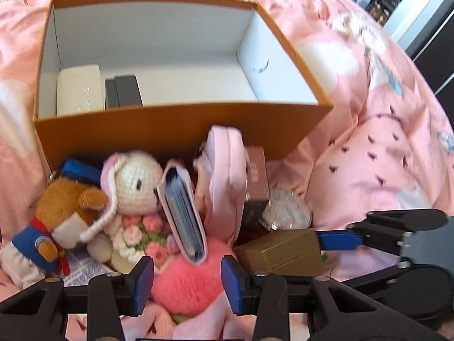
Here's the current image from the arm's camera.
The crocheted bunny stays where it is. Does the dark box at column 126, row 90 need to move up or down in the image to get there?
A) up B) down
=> B
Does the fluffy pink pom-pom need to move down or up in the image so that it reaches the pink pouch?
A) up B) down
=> A
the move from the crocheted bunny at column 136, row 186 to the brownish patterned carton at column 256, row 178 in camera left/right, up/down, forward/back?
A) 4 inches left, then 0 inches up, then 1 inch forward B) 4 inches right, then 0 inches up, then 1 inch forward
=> B
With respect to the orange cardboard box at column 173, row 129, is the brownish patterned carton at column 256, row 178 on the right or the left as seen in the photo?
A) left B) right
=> B
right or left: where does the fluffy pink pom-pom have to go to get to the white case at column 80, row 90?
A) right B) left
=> B
